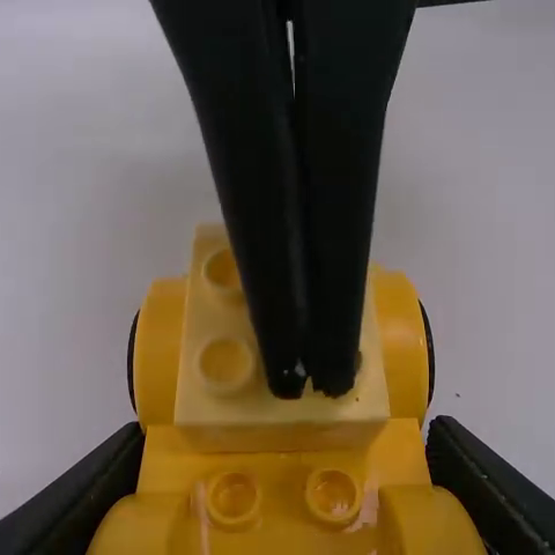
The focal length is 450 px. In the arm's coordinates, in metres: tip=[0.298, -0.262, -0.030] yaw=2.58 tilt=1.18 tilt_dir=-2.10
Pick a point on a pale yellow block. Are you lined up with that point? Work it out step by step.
Pale yellow block: at (274, 435)
Spot straight below the gripper: (288, 445)
Offset right in the picture ≈ -0.001 m
Offset up in the picture ≈ -0.009 m (as if seen from straight overhead; perspective puts the point's pixel above the landing spot)
Picture right, in the arm's axes = (cos(yaw), sin(yaw)) = (cos(2.58), sin(2.58)) = (-0.846, 0.533)
Picture up, in the arm's axes = (-sin(yaw), cos(yaw)) = (-0.533, -0.846)
Move = offset right · picture right + offset up · picture up = -0.001 · (-0.846, 0.533) + (-0.009) · (-0.533, -0.846) = (0.006, 0.007) m
Goal = tip + move = (0.298, -0.262) + (0.006, 0.007) = (0.304, -0.255) m
Length of the move = √(0.006² + 0.007²) = 0.009 m
Lined up (within 0.02 m)? 0.009 < 0.02, so yes
